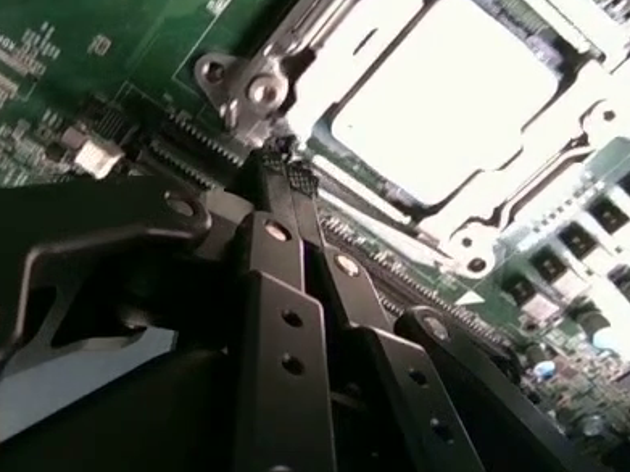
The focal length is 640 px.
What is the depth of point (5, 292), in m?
0.077
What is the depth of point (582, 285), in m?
0.180
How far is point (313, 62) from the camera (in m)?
0.148
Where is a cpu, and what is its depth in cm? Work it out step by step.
Location: (443, 95)
Endpoints: (385, 176), (512, 34)
Size in pixels = sqrt((512 - 385)^2 + (176 - 34)^2) = 191 px
Real size ≈ 4.3 cm
Distance = focal length * real size / size in pixels = 640 * 4.3 / 191 = 14.4 cm
